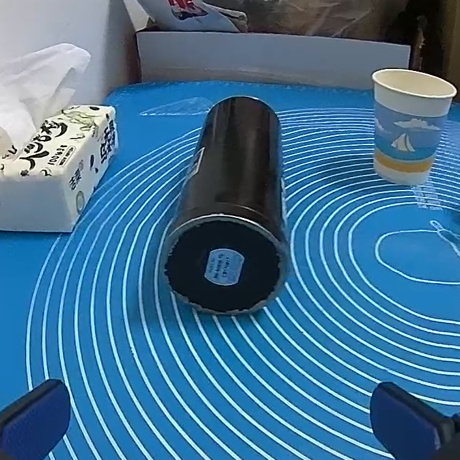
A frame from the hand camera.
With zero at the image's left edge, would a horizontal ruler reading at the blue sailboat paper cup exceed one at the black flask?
yes
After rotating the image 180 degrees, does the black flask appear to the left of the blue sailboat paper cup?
no
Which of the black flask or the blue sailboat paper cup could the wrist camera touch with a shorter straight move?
the black flask
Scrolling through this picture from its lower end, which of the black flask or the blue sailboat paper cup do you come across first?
the black flask
